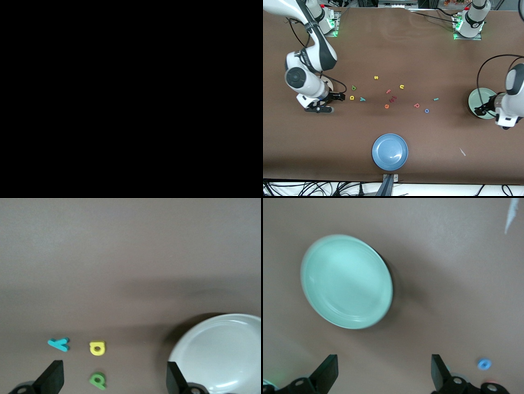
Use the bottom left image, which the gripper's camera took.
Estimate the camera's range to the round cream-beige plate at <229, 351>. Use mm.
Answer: 305 millimeters.
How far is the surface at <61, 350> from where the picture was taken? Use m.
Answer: 0.310 meters.
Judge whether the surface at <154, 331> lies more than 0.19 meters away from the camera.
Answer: Yes.
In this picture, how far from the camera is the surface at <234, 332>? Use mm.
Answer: 297 millimeters.
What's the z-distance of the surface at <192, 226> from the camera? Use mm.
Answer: 270 millimeters.
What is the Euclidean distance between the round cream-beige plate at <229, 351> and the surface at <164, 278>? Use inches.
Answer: 6.7 inches.
